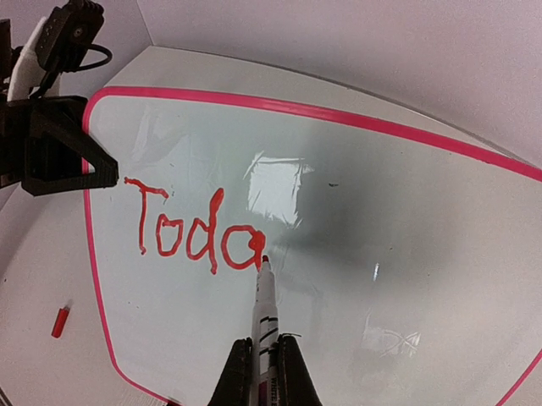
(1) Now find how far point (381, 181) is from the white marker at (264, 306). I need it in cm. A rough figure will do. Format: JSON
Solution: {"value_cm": 8}
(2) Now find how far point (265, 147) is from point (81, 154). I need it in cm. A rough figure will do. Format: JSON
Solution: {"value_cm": 12}
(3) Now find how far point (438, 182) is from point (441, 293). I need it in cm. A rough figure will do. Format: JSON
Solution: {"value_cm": 6}
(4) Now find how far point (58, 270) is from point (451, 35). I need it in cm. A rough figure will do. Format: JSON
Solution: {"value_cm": 65}
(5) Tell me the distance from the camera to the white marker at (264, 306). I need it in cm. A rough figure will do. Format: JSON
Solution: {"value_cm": 11}
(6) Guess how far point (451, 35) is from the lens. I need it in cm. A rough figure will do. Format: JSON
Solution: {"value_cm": 30}
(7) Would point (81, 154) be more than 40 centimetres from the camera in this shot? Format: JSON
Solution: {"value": false}
